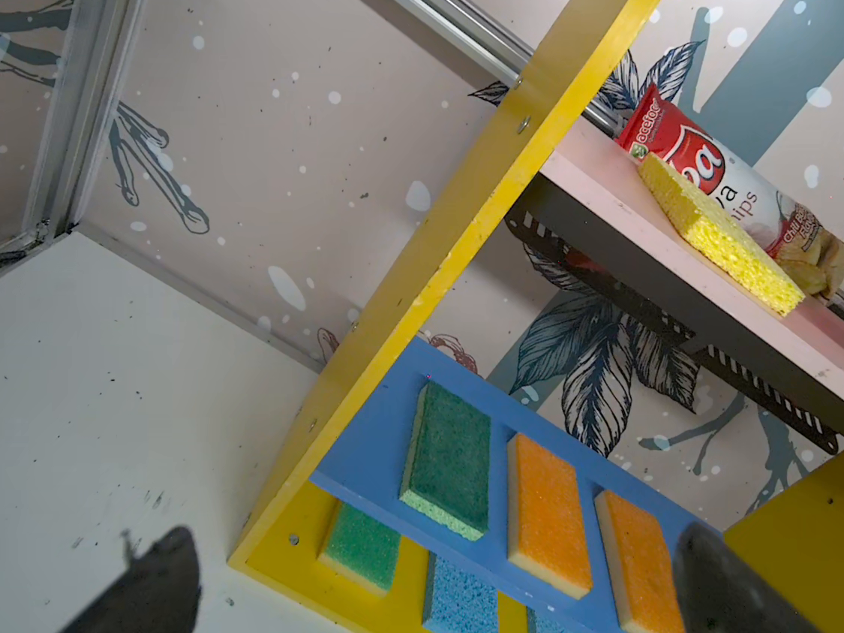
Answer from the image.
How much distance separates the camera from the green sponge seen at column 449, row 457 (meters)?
0.417 meters
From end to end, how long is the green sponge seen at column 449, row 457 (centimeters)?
10.8 centimeters
